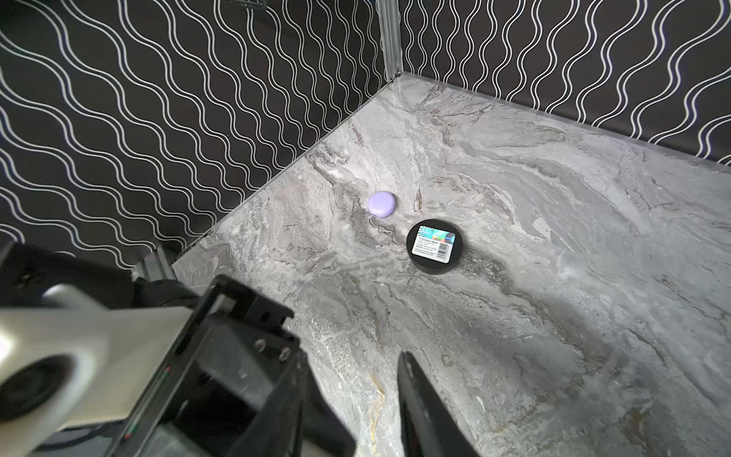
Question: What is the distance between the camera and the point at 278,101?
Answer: 57.3 cm

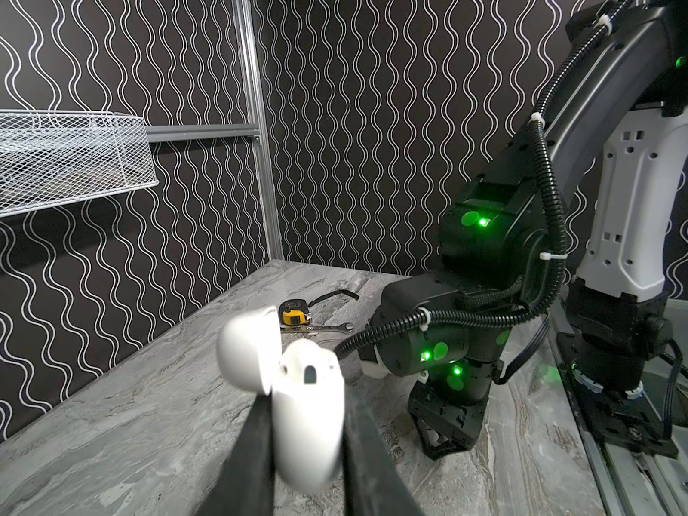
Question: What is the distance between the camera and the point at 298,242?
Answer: 98.8 cm

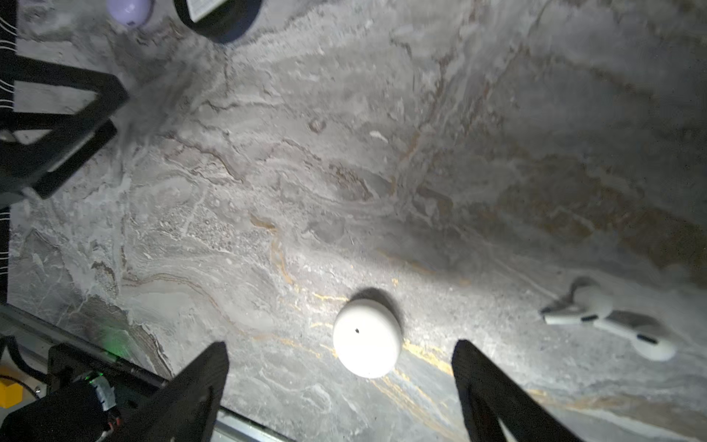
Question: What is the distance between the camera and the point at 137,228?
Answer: 26.8 cm

